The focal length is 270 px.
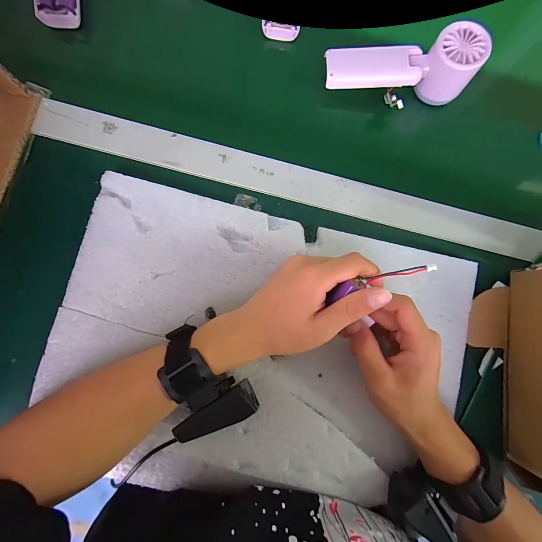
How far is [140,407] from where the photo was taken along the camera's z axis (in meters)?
0.198

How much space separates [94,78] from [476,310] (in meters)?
0.542

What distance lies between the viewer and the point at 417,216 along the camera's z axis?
31.2 centimetres

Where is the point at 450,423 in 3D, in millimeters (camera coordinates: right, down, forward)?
(158, 135, 236)

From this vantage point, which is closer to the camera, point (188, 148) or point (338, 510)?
point (338, 510)

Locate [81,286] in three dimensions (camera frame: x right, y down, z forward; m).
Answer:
(-0.184, 0.015, 0.261)

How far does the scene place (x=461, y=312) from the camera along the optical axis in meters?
0.286

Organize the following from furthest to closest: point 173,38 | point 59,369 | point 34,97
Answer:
point 173,38
point 34,97
point 59,369

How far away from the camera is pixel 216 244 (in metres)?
0.277

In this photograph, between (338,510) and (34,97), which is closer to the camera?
(338,510)

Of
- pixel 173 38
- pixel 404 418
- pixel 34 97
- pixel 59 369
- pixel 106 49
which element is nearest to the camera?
pixel 404 418

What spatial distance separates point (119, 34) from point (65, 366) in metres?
0.396

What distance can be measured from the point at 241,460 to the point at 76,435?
13.7 cm

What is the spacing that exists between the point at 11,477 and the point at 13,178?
0.266m

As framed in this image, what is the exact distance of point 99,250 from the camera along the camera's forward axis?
265mm

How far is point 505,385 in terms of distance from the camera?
29.1cm

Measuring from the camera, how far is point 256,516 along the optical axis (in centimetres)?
20.3

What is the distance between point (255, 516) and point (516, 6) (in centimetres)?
84.5

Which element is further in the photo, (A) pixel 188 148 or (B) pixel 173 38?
(B) pixel 173 38

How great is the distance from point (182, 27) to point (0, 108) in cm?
24.7

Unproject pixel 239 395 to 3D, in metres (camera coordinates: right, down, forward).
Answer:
(-0.027, 0.105, 0.227)

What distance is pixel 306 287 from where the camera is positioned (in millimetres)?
202

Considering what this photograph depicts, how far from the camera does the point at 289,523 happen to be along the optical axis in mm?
211
